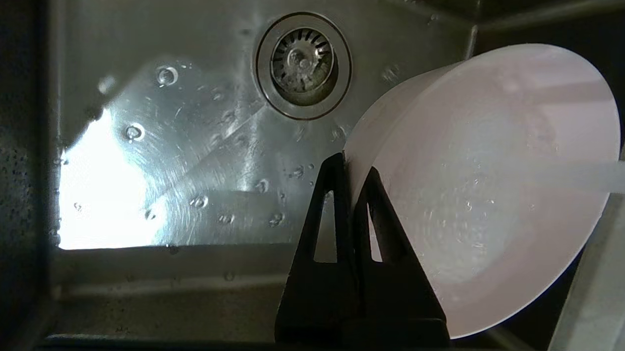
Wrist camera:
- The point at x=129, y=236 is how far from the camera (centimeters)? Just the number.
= 34.5
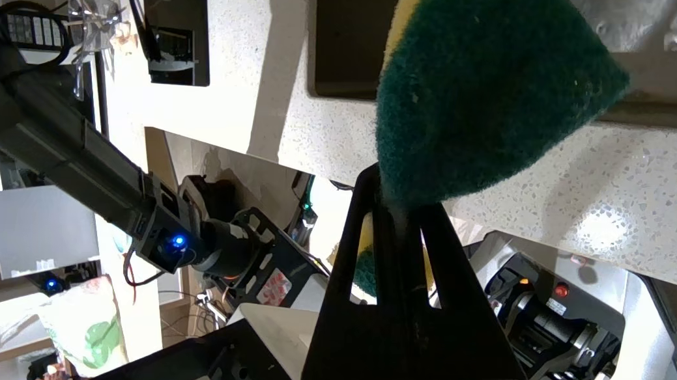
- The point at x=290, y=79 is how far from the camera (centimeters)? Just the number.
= 57.7
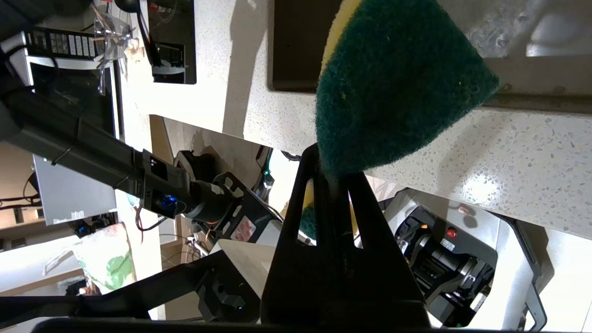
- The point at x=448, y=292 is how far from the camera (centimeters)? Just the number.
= 103.5
